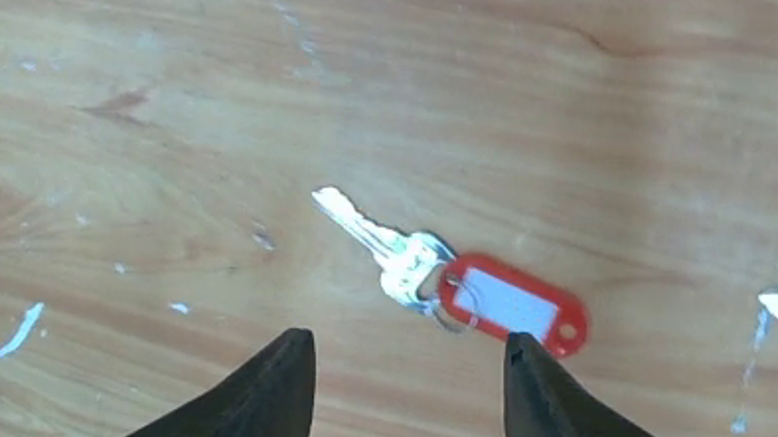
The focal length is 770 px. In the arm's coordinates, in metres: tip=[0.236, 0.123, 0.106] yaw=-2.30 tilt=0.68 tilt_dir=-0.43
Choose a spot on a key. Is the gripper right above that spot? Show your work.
Key: pixel (409, 267)
Spot straight below the gripper: (487, 247)
Error right in the image: about -0.025 m
Error up in the image: about -0.009 m
Image right, in the arm's axes = (cos(yaw), sin(yaw)) = (cos(-2.30), sin(-2.30)) = (-0.666, -0.746)
Image up, in the arm's axes = (-sin(yaw), cos(yaw)) = (0.746, -0.666)
Move = error right * image right + error up * image up = -0.025 * (-0.666, -0.746) + (-0.009) * (0.746, -0.666) = (0.010, 0.025) m
Goal = tip + move = (0.236, 0.123) + (0.010, 0.025) = (0.246, 0.148) m
Length of the move = sqrt(0.010^2 + 0.025^2) = 0.027 m
Lined up (within 0.02 m)? 0.027 >= 0.02, so no
